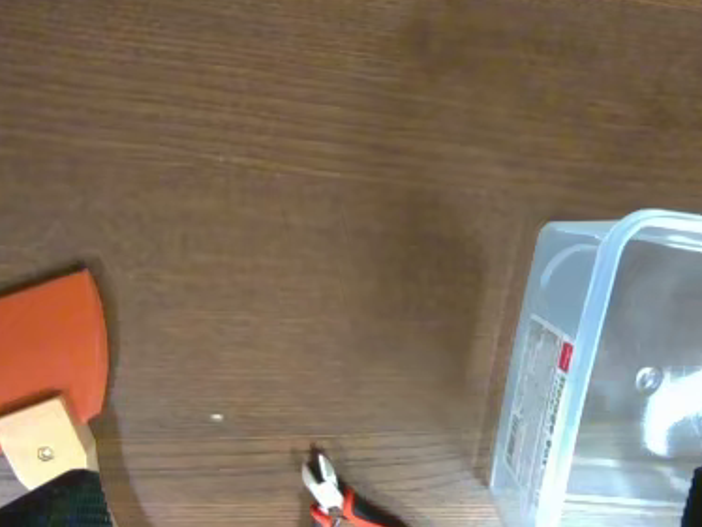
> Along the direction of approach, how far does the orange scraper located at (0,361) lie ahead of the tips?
173mm more.
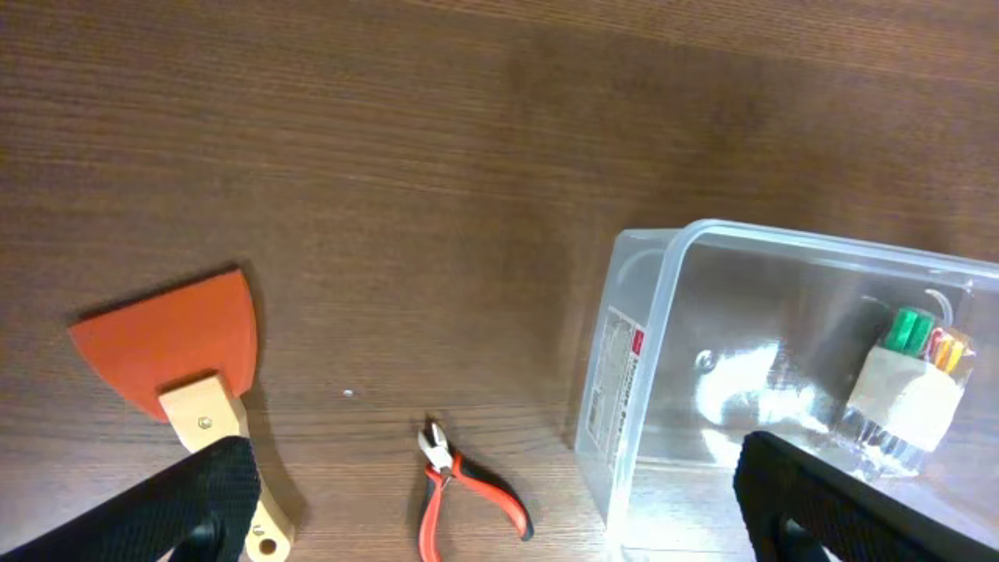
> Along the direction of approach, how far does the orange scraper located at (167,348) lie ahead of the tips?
172mm more.
